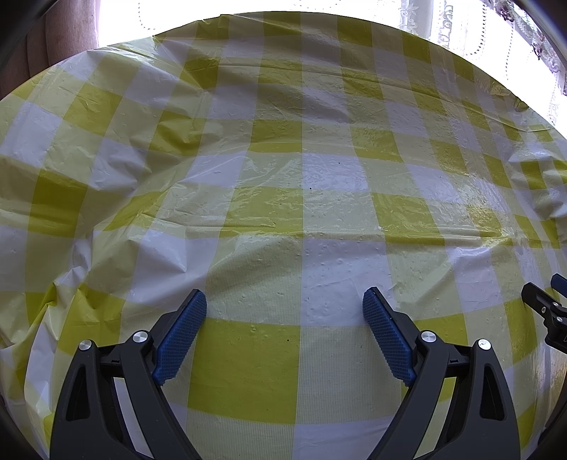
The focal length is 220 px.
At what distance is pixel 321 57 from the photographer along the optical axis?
0.784 ft

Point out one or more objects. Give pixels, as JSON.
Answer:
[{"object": "brown curtain", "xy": [53, 35]}]

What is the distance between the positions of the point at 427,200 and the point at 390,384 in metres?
0.16

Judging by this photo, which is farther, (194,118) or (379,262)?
(194,118)

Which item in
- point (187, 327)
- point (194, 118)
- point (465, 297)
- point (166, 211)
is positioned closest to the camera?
point (187, 327)

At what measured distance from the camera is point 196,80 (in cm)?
22.5

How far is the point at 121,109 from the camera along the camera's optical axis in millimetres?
155

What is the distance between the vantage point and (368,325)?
0.360 feet

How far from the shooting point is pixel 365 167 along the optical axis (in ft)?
0.65

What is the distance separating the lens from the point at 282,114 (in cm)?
23.3

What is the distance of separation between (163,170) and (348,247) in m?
0.19

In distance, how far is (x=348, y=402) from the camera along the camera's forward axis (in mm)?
84

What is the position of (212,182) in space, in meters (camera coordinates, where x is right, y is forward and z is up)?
(-0.063, 0.179, 0.045)

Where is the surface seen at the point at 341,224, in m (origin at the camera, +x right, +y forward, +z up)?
(0.040, 0.153, 0.007)

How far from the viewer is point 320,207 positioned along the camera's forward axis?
0.536 feet

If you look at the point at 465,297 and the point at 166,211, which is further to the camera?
the point at 166,211

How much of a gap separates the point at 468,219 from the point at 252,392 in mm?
229

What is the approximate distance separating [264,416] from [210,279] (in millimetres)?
85
